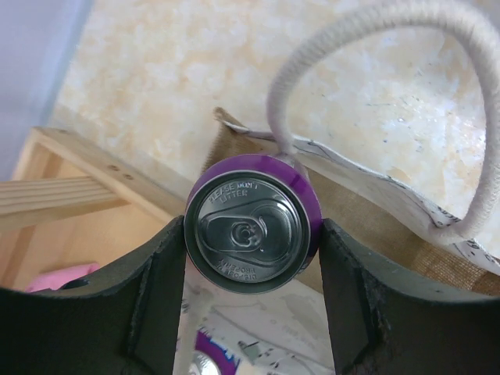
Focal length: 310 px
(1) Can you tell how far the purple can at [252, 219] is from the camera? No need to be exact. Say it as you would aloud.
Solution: thirteen centimetres
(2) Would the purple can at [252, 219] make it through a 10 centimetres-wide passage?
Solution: yes
